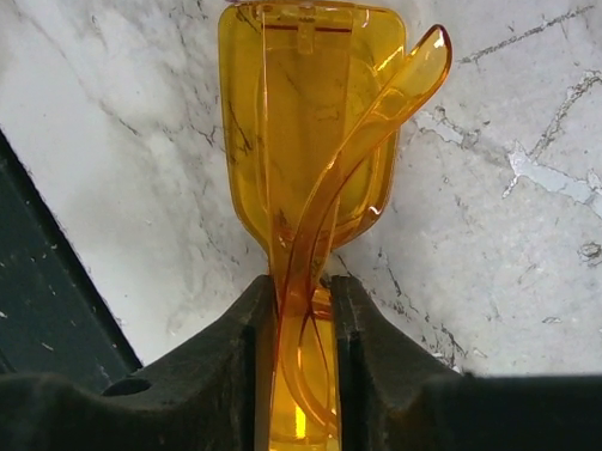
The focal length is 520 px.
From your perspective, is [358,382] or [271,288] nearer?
[358,382]

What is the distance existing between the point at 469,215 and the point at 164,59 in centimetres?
9.2

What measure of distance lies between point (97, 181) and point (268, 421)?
8.2 cm

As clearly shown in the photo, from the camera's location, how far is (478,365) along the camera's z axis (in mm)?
166

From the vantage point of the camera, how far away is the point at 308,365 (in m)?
0.15

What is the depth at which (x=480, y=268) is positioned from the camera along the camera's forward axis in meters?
0.15

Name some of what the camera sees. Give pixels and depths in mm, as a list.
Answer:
- sunglasses (310, 147): 131 mm

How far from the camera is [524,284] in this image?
0.15 m

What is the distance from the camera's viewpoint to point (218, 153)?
0.14 m

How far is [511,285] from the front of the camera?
0.15 meters

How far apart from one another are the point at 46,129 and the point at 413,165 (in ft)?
0.33

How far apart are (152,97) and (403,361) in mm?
96

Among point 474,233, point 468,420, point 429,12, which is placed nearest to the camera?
point 468,420

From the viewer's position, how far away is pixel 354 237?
14.3 cm

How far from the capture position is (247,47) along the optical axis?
125 mm

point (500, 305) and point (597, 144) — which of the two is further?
point (500, 305)

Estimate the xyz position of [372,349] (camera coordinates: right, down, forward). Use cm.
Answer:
(1.3, 2.2, 9.0)

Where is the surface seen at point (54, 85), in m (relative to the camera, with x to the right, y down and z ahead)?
(-0.065, -0.037, 0.140)
